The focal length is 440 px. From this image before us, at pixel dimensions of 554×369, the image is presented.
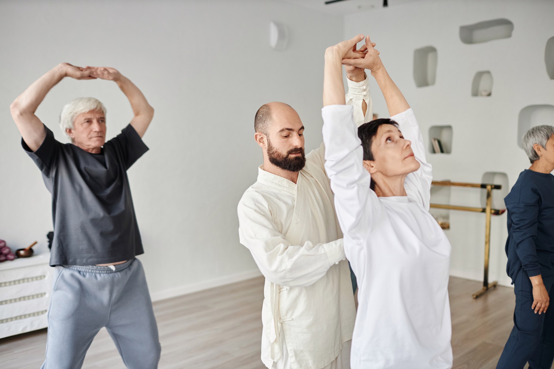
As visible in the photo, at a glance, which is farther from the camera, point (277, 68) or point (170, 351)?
point (277, 68)

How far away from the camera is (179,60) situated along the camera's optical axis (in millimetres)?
4180

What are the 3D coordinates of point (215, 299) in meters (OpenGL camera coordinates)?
(-0.57, -1.07, -4.07)

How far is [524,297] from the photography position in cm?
207

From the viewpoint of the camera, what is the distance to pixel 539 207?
2098 millimetres

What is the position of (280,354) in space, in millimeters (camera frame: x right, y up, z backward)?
(12, -557, -1431)

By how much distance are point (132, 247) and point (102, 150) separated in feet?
1.65

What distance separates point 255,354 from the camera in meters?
2.91

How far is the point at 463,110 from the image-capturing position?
4.54 m

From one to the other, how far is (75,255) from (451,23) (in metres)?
4.31

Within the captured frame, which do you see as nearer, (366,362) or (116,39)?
(366,362)

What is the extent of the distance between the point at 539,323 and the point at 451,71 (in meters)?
3.21

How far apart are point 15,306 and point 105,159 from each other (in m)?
1.79

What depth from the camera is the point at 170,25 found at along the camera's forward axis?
4.11 meters

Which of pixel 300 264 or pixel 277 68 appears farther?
pixel 277 68

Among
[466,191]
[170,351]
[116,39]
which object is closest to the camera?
[170,351]

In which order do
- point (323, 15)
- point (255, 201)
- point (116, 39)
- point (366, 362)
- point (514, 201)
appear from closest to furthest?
point (366, 362) → point (255, 201) → point (514, 201) → point (116, 39) → point (323, 15)

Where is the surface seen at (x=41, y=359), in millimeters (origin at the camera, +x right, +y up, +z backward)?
(-1526, -1136, -2838)

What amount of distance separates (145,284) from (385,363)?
1.35m

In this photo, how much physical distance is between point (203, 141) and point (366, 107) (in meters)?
2.94

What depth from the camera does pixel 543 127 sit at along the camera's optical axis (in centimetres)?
219

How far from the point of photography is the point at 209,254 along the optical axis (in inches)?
177

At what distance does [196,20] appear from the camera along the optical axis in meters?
4.29
